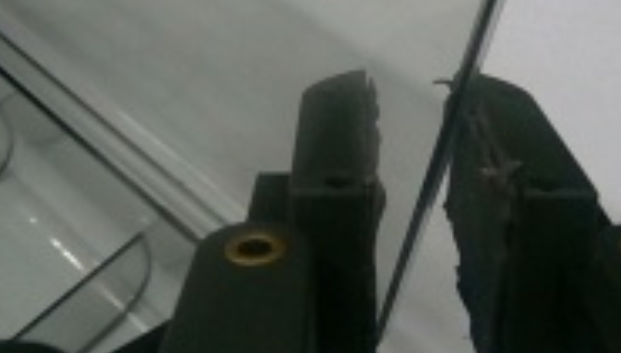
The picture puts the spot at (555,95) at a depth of 9.1 inches.
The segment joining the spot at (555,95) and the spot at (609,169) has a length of 1.2 inches.
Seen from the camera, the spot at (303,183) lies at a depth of 3.1 inches.
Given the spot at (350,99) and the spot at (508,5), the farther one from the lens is the spot at (508,5).
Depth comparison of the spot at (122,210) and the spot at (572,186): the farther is the spot at (122,210).
